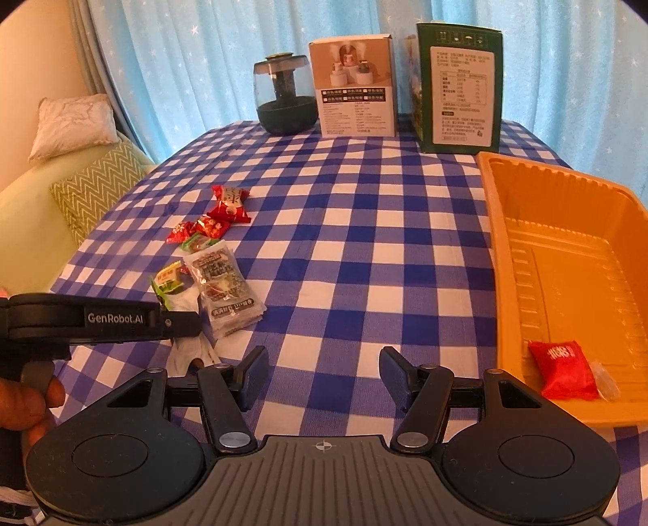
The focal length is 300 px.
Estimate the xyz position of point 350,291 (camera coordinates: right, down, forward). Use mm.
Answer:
(22, 9, 247)

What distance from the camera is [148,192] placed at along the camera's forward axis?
46.4cm

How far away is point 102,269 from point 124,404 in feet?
1.17

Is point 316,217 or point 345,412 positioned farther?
point 316,217

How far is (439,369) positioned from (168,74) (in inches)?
52.08

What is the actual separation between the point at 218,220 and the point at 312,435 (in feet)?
0.85

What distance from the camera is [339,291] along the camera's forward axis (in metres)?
0.25

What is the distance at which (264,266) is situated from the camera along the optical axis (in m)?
0.28

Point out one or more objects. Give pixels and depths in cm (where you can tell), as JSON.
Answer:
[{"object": "blue-and-white checked tablecloth", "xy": [365, 259], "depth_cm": 27.0}, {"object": "single orange tray", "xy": [608, 227]}]

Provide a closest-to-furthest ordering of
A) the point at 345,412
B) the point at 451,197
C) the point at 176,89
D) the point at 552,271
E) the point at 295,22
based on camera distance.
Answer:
the point at 345,412, the point at 552,271, the point at 451,197, the point at 295,22, the point at 176,89

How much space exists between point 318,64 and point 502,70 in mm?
295

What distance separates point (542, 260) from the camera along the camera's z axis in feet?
0.77

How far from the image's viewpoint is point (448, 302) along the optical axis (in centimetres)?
22.4

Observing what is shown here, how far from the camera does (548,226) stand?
0.27 meters

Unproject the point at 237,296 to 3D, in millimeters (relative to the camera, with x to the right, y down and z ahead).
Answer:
(-68, 13, 236)

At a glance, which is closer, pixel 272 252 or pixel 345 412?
pixel 345 412

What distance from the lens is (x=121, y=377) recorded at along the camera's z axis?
0.690ft

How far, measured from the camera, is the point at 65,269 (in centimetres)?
34.3
